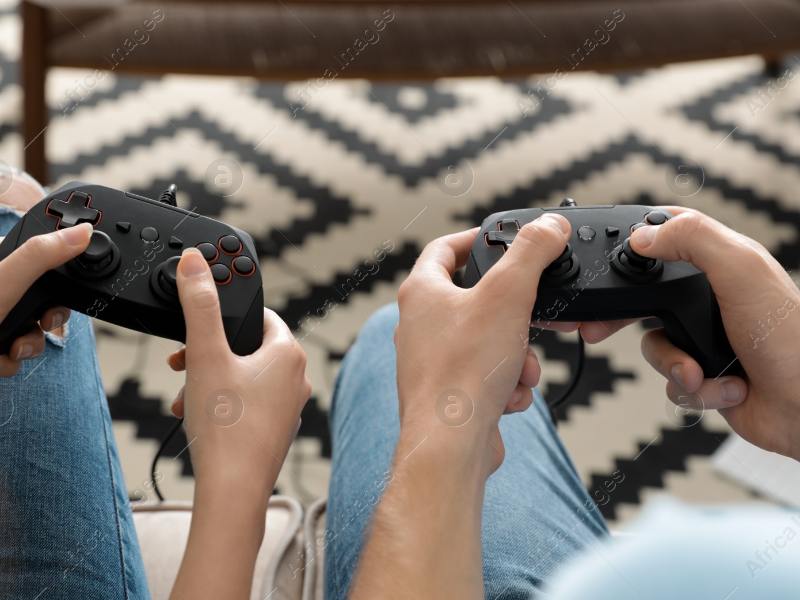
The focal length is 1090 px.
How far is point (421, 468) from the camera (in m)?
0.553
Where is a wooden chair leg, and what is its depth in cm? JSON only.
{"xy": [35, 91], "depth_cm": 113.4}
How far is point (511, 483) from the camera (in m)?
0.664
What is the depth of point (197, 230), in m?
0.612
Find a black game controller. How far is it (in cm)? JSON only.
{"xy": [613, 280], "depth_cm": 60.1}
